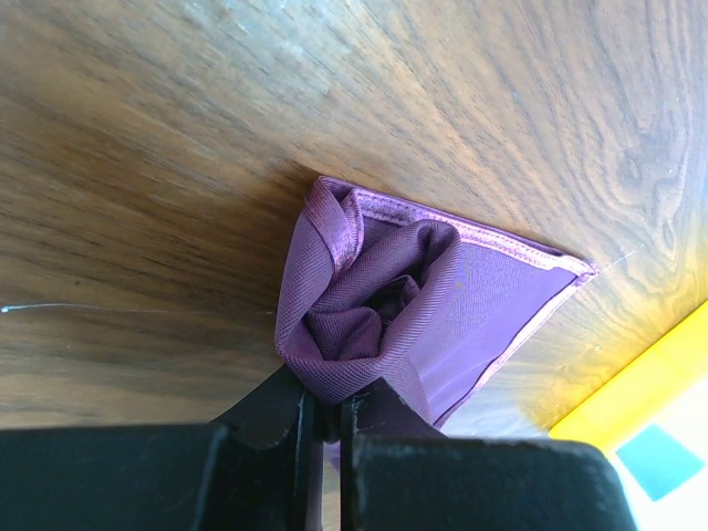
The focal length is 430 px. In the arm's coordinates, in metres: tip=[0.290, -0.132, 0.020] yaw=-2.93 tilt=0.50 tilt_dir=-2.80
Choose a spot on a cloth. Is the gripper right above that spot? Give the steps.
Cloth: pixel (462, 301)
Spot straight below the gripper: (324, 319)
Gap right in the image ≈ 0.068 m
Gap up in the image ≈ -0.026 m, after correcting for the viewing angle (in raw pixels, the point is above the landing spot)
Image right, in the arm's axes = (cos(yaw), sin(yaw)) = (cos(-2.93), sin(-2.93)) = (-0.978, -0.210)
Image up, in the arm's axes = (-sin(yaw), cos(yaw)) = (0.210, -0.978)
Move = gap right * image right + gap up * image up = 0.068 * (-0.978, -0.210) + (-0.026) * (0.210, -0.978) = (-0.072, 0.011) m
Goal = tip + move = (0.290, -0.132) + (-0.072, 0.011) = (0.218, -0.121) m
Distance to move = sqrt((-0.072)^2 + 0.011^2) = 0.073 m
Lined up (within 0.02 m)? 0.073 >= 0.02, so no
